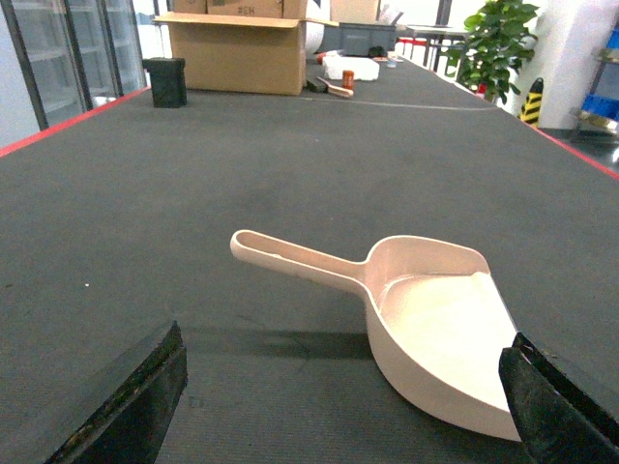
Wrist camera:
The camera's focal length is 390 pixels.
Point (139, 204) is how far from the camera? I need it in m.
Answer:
0.613 m
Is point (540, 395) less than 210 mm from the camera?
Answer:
yes
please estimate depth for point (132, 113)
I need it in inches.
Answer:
45.2 in
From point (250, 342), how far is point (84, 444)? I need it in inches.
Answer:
12.1 in
